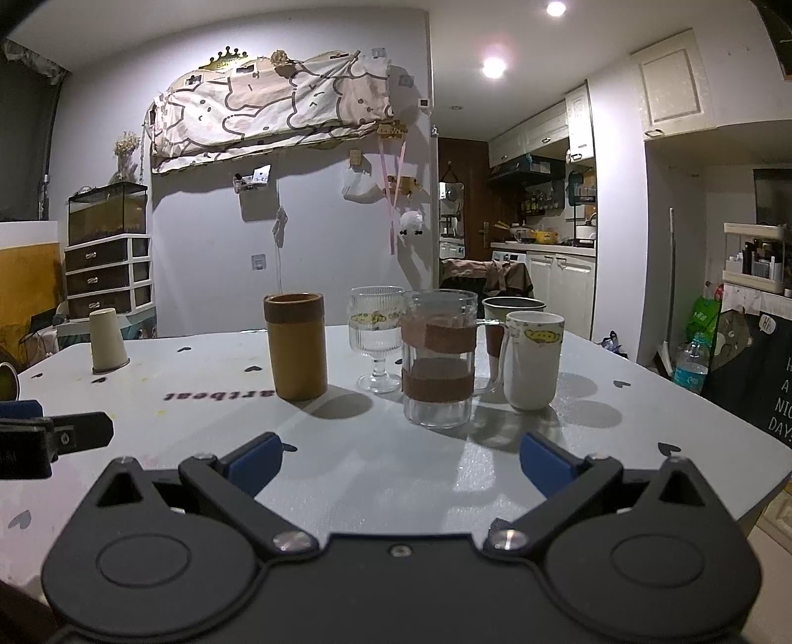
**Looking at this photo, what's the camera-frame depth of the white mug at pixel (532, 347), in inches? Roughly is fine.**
Roughly 14 in.

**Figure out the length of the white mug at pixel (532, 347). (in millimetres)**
I'd say 106 mm.

